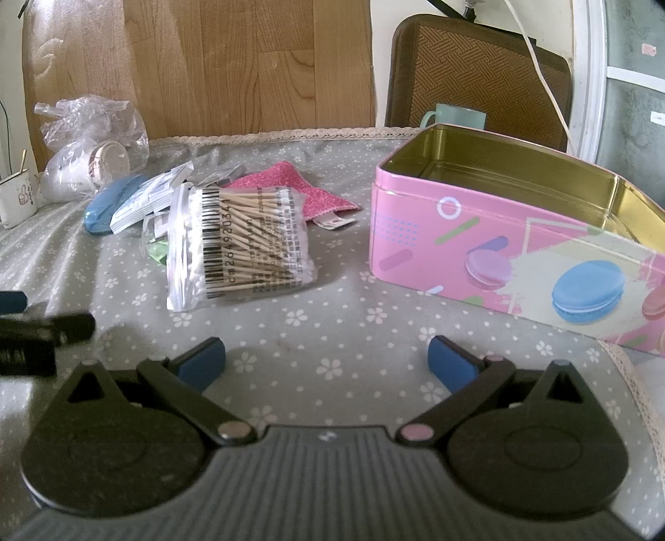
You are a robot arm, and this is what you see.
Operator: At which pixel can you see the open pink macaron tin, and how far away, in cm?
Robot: (498, 245), 14 cm
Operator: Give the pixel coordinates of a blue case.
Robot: (108, 204)
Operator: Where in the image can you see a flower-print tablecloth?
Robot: (332, 308)
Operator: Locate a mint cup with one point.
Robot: (455, 118)
